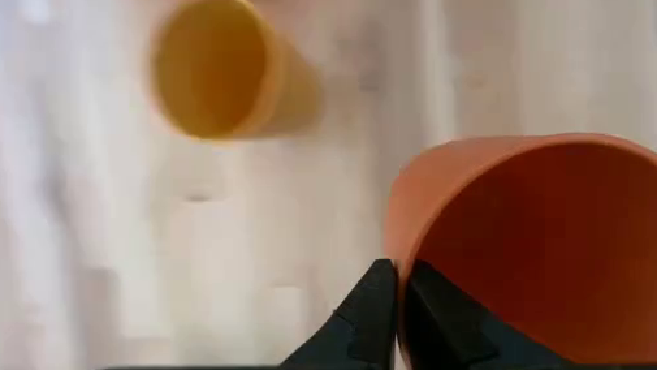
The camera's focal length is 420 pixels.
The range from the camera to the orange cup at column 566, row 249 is 14 centimeters.
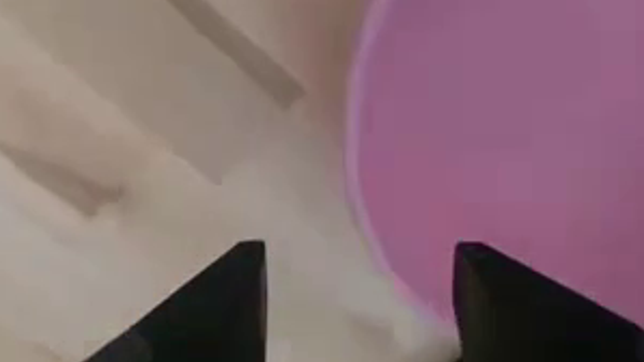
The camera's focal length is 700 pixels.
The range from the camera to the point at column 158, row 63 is 21 centimeters.
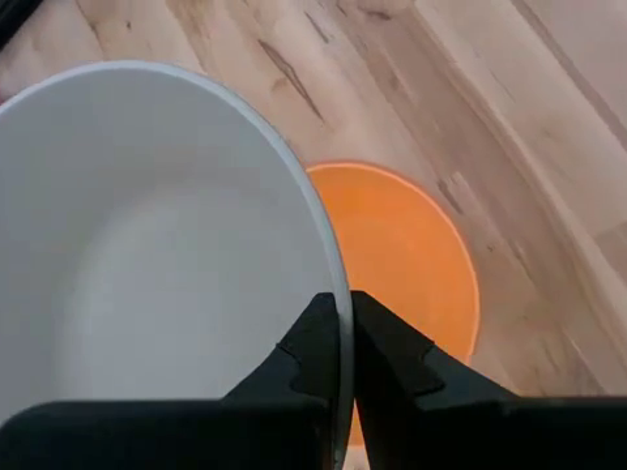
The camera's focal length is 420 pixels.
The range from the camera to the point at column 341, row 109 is 33 centimeters.
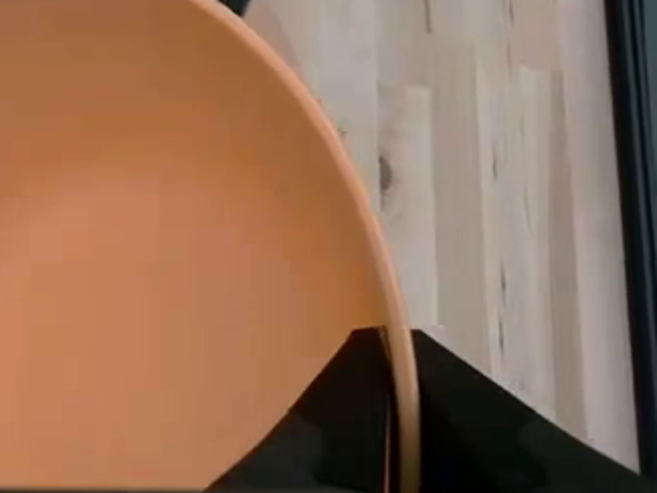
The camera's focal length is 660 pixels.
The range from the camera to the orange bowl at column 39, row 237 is 16 centimeters.
